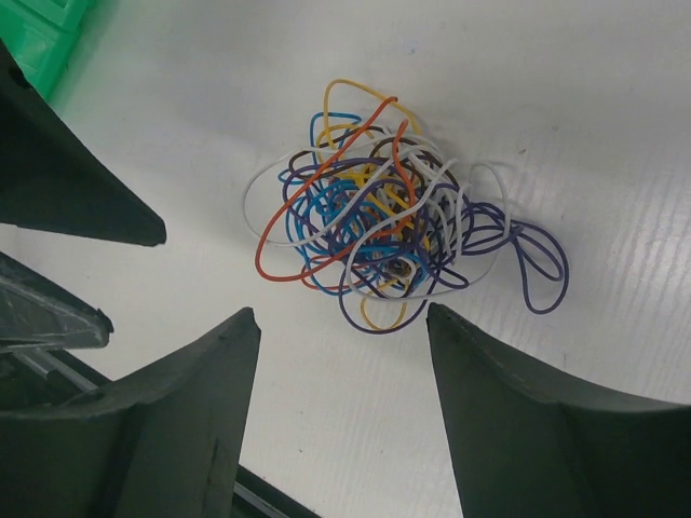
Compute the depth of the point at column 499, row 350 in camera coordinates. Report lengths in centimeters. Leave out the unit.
10
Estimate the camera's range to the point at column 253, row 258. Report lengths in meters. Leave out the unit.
0.29
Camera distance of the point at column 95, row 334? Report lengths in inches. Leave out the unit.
5
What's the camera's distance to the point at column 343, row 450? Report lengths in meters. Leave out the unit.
0.27
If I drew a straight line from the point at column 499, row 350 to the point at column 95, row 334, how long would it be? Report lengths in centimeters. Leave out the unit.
12
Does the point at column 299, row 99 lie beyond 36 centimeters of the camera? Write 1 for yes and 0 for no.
0
